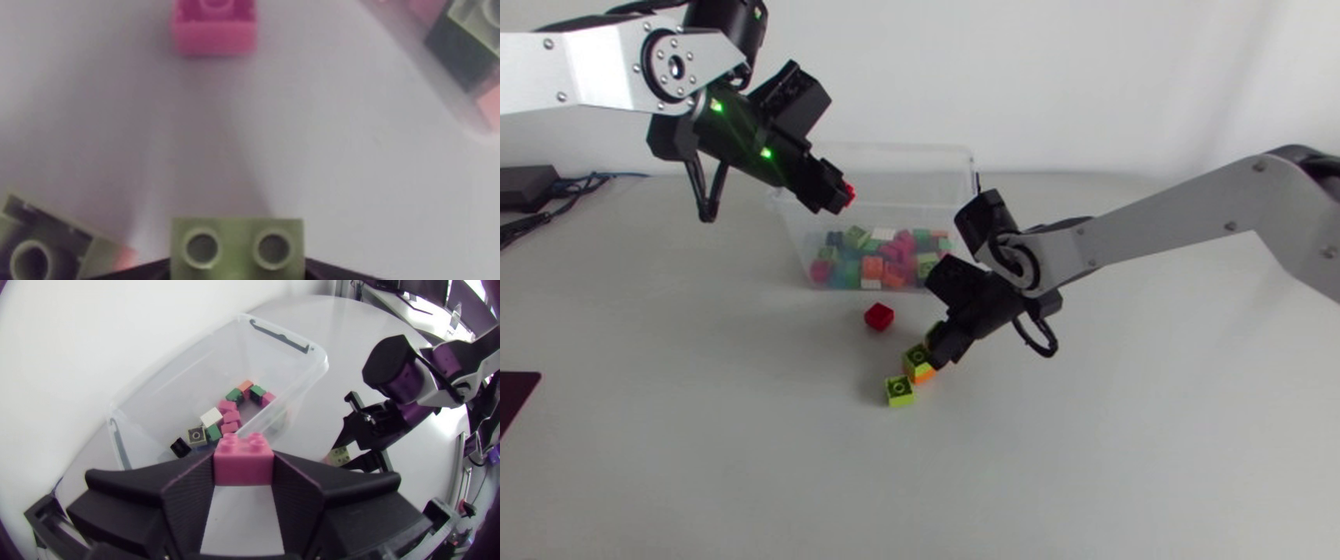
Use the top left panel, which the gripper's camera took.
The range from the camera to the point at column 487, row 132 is 143 millimetres.
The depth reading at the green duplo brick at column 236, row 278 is 80 millimetres.
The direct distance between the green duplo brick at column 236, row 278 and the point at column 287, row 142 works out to 68 millimetres.
